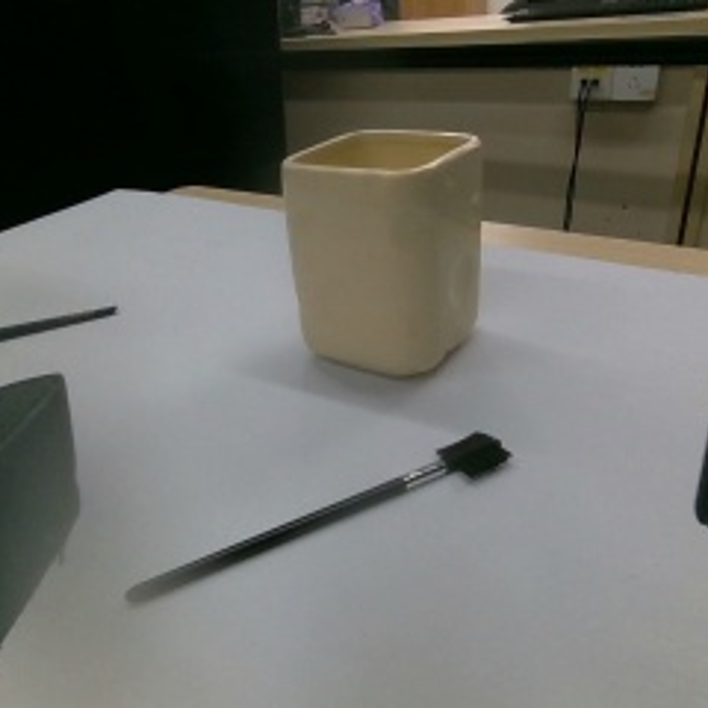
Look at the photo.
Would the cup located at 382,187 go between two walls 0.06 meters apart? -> no
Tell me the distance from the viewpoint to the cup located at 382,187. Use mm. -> approximately 282 millimeters
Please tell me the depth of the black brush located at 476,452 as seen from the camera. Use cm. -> approximately 27.7 centimeters
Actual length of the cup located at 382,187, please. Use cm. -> approximately 13.6 centimeters
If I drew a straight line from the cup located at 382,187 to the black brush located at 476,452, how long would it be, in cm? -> approximately 12.3 centimeters
